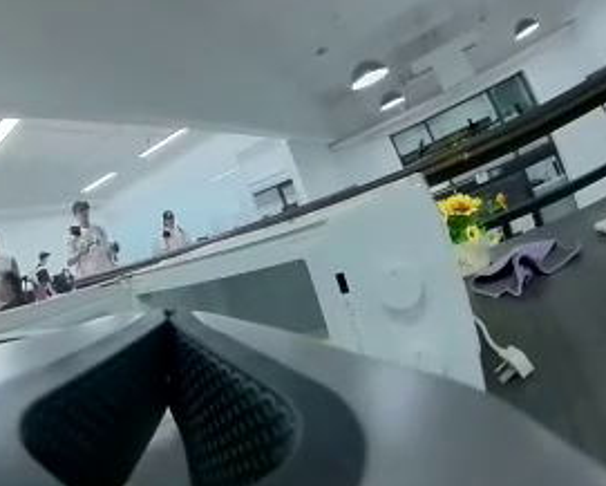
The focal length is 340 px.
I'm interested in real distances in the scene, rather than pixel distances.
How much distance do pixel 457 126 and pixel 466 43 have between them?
58.75 inches

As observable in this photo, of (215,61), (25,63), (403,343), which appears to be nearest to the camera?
(403,343)

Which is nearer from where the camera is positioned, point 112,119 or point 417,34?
point 112,119

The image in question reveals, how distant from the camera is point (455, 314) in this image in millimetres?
312

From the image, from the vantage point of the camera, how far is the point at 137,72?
2.31 metres

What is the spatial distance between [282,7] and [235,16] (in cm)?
61.1

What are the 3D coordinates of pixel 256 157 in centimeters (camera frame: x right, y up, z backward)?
(-71.4, 134.6, -535.4)

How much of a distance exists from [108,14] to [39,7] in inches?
26.53

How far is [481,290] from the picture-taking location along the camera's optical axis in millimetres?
683

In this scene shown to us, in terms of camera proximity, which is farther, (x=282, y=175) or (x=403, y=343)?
(x=282, y=175)

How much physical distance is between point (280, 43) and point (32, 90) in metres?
3.47

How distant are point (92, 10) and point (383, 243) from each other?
9.608ft

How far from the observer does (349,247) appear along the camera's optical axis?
332mm

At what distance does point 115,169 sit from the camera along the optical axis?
520.6 cm

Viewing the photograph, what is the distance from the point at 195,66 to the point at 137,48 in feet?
2.54

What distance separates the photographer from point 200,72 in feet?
10.07

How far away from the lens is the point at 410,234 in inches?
12.23

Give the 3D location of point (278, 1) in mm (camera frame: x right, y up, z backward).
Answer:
(-108, 2693, -3282)

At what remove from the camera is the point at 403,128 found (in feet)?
21.21

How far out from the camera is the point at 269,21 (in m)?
3.56

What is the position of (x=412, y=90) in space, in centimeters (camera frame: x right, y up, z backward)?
(215.3, 264.9, -608.1)

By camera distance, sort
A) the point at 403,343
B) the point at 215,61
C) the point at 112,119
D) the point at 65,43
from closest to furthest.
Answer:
the point at 403,343
the point at 65,43
the point at 112,119
the point at 215,61

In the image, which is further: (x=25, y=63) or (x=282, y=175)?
(x=282, y=175)
